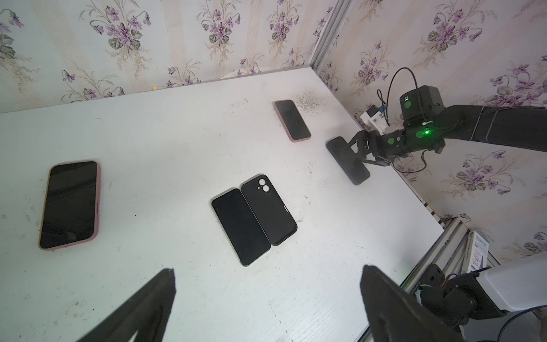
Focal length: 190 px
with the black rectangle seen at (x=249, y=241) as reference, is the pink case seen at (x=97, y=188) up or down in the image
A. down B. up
B

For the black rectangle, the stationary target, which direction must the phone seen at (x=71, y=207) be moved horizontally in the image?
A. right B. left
A

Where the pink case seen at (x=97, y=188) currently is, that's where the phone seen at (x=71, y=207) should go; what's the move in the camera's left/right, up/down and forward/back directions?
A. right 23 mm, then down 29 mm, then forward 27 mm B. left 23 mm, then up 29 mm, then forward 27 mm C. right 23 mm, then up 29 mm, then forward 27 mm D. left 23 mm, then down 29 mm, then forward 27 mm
C

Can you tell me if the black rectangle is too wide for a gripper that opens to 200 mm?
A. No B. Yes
A

